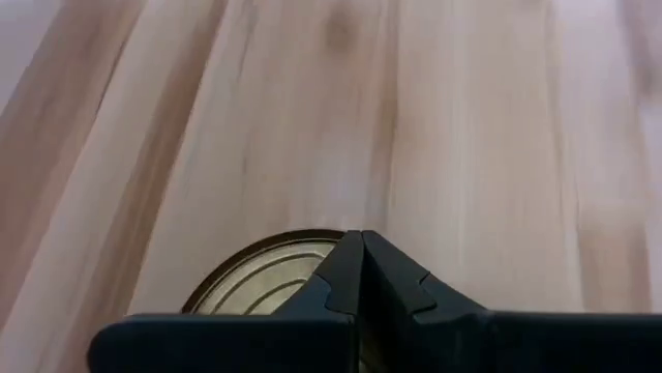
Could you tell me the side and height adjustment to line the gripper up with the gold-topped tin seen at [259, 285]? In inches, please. left 1.5 inches, down 0.9 inches
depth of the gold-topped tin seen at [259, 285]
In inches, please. 5.1 inches
